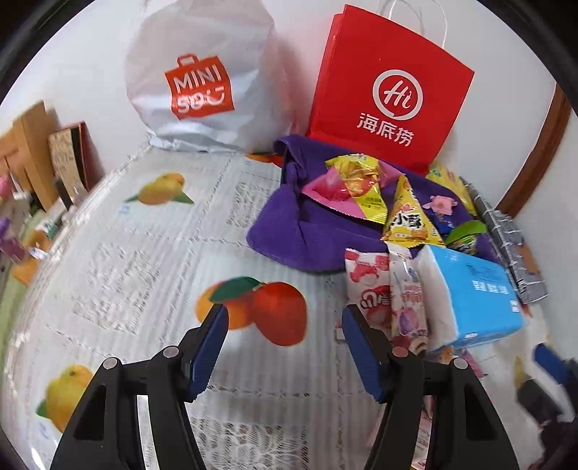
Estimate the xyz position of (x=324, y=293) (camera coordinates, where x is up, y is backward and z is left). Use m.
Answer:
(-0.035, -0.180, -0.033)

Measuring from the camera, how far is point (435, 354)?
13.0 cm

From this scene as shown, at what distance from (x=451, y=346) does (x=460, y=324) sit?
1.8 centimetres

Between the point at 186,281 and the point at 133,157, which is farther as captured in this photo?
the point at 133,157

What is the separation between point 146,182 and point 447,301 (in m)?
0.334

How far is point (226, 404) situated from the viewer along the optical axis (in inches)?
4.36

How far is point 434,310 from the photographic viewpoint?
0.141 metres

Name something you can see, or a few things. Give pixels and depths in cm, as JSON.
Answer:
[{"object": "blue tissue pack", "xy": [473, 297], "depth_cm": 12.8}, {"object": "purple cloth", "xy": [307, 231], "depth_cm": 17.0}, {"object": "yellow triangular packet", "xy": [408, 221], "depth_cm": 18.2}, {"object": "white Miniso bag", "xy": [202, 80], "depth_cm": 21.0}]

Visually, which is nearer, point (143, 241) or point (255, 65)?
point (143, 241)

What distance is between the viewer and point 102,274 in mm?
144

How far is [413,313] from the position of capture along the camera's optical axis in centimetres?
13.6

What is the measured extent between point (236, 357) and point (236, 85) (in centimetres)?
29.3

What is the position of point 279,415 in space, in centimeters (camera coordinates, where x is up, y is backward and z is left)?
(-10.3, -11.2, 0.3)

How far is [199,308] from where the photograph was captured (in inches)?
5.91

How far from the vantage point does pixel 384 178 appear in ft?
0.741

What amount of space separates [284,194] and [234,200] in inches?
2.72

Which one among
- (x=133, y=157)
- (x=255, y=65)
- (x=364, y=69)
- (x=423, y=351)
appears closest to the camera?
(x=423, y=351)

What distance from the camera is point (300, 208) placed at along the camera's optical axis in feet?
0.761
